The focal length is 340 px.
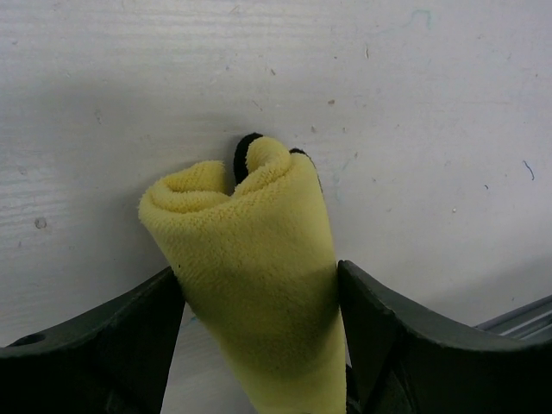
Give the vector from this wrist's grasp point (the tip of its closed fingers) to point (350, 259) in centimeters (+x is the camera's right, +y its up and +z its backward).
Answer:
(4.9, -0.5, -5.2)

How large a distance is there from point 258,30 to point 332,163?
7.1 cm

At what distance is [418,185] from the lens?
0.669ft

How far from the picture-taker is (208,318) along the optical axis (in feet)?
0.42

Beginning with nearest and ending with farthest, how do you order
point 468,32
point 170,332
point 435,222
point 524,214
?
1. point 170,332
2. point 468,32
3. point 435,222
4. point 524,214

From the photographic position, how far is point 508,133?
0.729 feet

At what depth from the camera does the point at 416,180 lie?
202 millimetres

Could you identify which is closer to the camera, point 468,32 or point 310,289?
point 310,289

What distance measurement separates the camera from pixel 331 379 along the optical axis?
0.489ft

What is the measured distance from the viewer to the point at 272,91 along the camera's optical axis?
149 mm

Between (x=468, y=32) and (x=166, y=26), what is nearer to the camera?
(x=166, y=26)

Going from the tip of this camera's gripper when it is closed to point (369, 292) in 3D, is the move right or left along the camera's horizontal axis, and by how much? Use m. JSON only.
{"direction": "right", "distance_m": 0.035}

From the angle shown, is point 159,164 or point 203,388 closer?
point 159,164

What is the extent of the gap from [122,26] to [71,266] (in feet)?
0.32

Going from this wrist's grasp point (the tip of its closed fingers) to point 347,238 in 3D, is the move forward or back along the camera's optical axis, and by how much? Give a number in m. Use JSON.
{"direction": "forward", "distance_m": 0.046}

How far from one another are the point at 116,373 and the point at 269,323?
5.7 cm

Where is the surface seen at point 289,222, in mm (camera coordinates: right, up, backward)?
(3, -4, -112)

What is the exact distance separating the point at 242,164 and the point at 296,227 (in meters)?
0.05

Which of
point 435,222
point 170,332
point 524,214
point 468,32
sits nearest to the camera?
point 170,332

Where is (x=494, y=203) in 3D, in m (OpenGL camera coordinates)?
(0.154, 0.004, -0.241)

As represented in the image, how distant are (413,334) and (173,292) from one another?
8.8cm

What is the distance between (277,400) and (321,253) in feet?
0.24

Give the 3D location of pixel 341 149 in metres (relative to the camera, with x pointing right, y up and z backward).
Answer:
(0.031, 0.031, -0.173)

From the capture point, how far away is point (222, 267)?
114 mm

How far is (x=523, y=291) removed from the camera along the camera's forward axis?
0.987ft

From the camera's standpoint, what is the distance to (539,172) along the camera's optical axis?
251mm

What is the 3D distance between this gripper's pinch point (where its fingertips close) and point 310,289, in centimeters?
3.0
